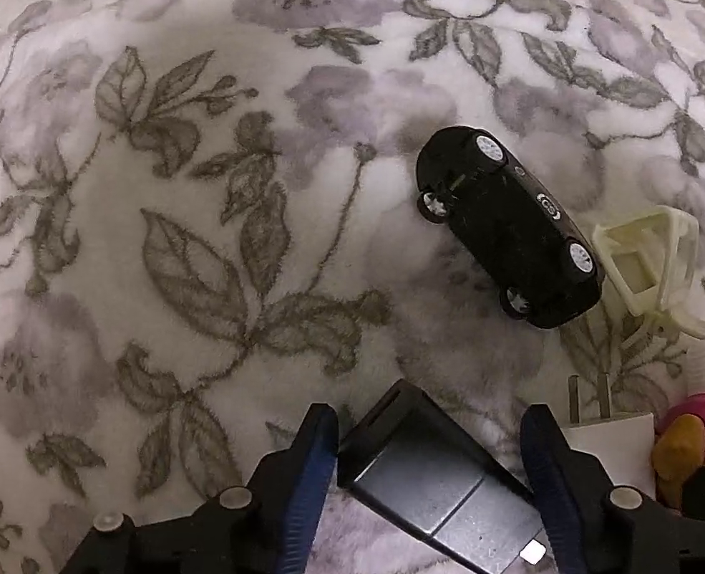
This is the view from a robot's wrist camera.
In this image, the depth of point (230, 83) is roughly 16.0 centimeters.
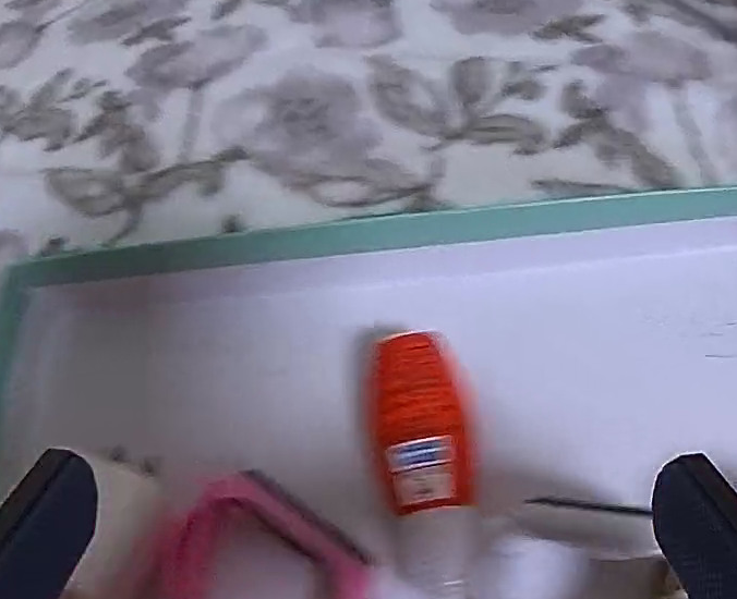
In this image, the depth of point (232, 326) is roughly 22.0 centimeters.
